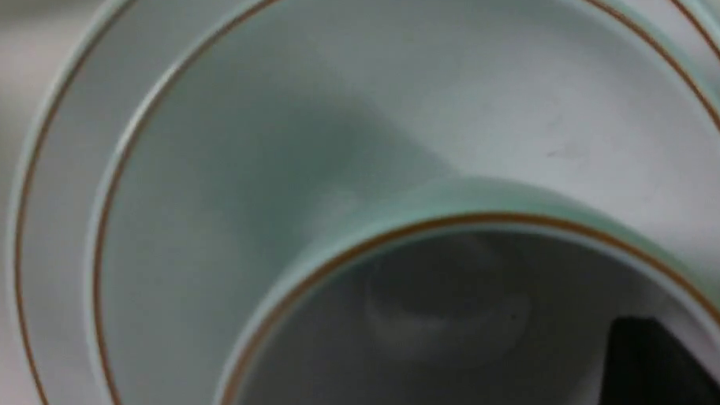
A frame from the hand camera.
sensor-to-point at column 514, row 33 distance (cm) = 17
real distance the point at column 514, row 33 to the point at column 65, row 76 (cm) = 11
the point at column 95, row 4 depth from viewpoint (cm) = 19
